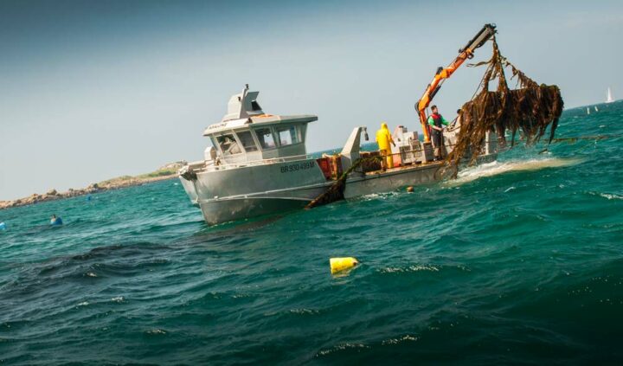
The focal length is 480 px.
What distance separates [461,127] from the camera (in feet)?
52.9

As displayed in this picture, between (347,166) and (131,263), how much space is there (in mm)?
9480

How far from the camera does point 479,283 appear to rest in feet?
25.1

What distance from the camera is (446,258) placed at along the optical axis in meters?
9.42

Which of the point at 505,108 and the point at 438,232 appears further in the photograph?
the point at 505,108

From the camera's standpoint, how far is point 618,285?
6.75 metres

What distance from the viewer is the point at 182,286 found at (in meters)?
10.7

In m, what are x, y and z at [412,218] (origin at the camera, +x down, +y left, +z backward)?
(1.07, -3.04, -14.38)

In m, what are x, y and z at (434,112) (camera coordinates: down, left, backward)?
(-2.96, -5.14, -19.89)

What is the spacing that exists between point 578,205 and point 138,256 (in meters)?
12.8

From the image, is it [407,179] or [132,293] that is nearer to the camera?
[132,293]

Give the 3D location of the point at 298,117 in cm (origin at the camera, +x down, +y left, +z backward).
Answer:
(-270, 52, -1959)

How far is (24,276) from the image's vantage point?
14469 mm

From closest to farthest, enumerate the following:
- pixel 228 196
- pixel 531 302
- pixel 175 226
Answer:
pixel 531 302 < pixel 228 196 < pixel 175 226

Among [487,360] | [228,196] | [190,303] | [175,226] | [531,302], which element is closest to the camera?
[487,360]

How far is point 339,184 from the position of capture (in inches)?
771

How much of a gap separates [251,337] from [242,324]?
654 mm

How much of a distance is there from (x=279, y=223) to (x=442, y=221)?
6.26 m

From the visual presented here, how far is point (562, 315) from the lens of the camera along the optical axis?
20.3ft

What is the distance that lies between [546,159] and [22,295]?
21.9 meters

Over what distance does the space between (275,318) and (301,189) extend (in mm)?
11502

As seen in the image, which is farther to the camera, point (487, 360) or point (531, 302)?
point (531, 302)

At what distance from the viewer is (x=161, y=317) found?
8602 mm
